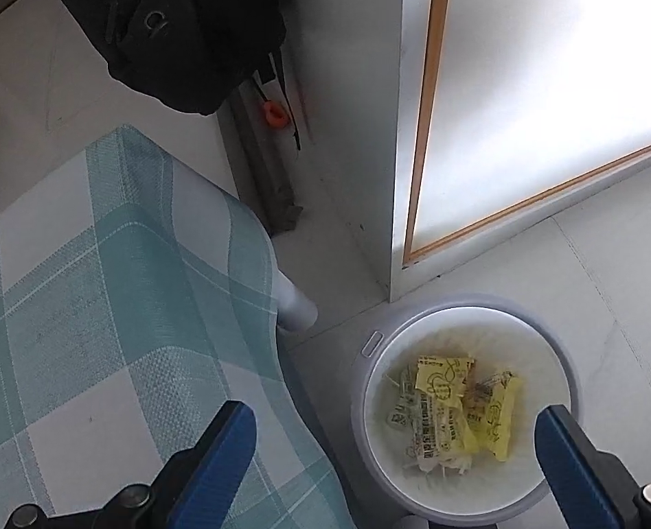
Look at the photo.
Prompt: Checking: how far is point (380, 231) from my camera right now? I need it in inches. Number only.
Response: 17.4

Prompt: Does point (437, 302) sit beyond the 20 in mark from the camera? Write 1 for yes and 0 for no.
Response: 0

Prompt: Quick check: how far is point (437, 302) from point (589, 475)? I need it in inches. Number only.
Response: 11.9

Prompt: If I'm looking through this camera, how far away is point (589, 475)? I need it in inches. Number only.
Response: 2.6

